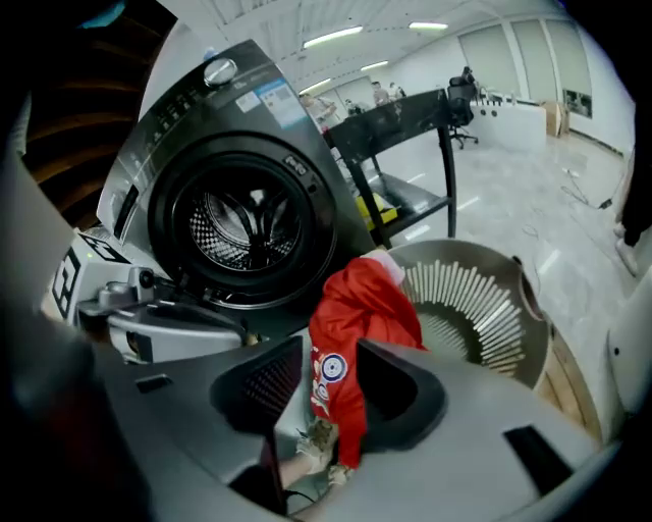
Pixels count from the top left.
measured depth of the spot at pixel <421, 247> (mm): 286
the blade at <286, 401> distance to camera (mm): no blade in view
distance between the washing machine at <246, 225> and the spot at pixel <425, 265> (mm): 814
